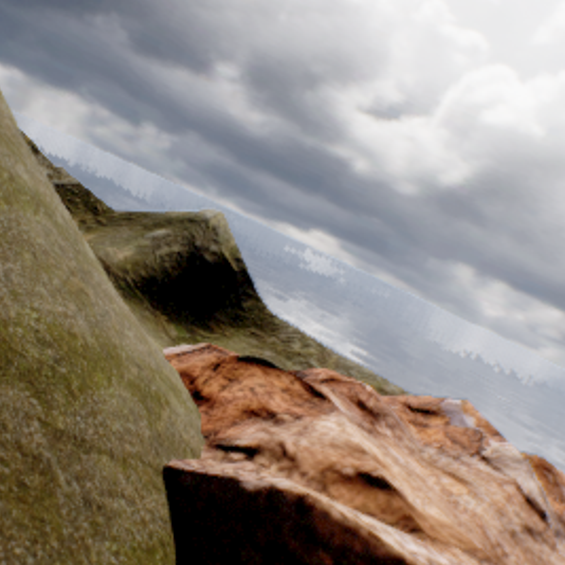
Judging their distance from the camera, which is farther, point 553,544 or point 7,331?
point 553,544

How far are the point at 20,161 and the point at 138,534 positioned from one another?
7503mm

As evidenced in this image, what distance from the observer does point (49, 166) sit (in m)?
37.8

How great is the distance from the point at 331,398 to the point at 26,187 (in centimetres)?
933

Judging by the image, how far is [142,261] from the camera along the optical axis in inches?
1172

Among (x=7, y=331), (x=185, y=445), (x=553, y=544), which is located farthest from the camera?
(x=553, y=544)

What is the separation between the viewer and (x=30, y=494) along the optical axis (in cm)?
830

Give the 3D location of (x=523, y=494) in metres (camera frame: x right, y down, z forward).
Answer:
(6.92, 6.34, 21.16)

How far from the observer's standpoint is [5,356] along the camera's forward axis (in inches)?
357

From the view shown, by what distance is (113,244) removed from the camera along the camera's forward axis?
30770mm

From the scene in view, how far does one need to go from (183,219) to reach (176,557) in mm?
24301

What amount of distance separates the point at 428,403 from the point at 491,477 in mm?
5577

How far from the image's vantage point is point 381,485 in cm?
1337

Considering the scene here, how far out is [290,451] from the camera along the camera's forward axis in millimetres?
13356

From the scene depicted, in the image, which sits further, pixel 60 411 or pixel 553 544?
pixel 553 544

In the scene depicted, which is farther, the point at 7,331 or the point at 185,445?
the point at 185,445

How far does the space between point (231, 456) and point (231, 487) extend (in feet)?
5.63

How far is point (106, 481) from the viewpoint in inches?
385

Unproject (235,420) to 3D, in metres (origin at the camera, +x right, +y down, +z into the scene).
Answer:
(-1.12, 3.12, 15.04)

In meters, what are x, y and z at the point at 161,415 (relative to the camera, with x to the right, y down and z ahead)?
(-2.36, 2.58, 12.64)

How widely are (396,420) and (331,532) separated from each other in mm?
9162

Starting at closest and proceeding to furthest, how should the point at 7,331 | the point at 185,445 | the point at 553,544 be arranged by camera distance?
the point at 7,331
the point at 185,445
the point at 553,544

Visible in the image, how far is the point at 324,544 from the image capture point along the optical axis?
10905mm
